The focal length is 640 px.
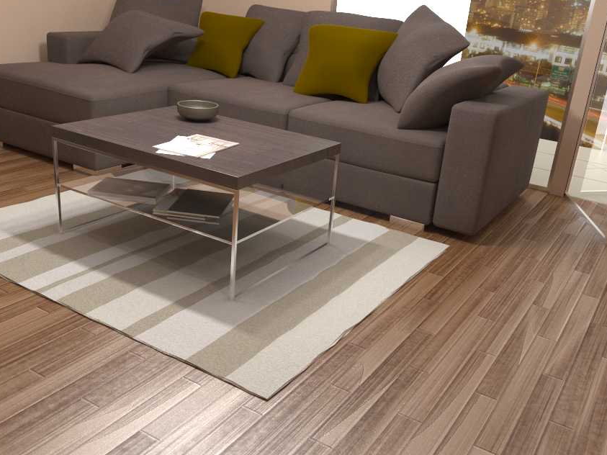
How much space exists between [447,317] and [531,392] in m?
0.56

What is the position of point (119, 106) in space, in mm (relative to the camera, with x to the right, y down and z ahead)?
(-1181, -772, 4108)

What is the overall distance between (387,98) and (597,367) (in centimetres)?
229

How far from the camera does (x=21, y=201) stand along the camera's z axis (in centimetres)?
363

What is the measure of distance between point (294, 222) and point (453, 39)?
1.51 meters

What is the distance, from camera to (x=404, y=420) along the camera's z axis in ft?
6.82

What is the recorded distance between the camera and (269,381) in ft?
7.23

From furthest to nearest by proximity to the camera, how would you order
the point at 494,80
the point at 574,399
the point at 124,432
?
the point at 494,80 > the point at 574,399 > the point at 124,432

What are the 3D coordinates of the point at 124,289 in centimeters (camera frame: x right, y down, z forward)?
(-77, 26, 274)

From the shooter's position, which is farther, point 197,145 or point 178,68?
point 178,68

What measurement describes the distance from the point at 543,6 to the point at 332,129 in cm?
185

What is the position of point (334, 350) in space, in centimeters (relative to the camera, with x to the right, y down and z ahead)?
(12, 47, 244)

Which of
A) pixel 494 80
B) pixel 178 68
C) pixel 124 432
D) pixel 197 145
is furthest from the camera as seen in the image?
pixel 178 68

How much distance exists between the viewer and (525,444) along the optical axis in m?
2.01

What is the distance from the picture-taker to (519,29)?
4535mm

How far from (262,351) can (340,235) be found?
1299 millimetres

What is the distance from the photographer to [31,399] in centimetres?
202

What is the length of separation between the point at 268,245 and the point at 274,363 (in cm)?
110

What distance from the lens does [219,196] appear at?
3.12 m

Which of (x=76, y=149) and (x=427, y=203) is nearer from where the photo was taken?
(x=427, y=203)

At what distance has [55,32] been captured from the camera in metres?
4.96

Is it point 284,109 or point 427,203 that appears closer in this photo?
point 427,203

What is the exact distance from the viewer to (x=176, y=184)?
3.29 m
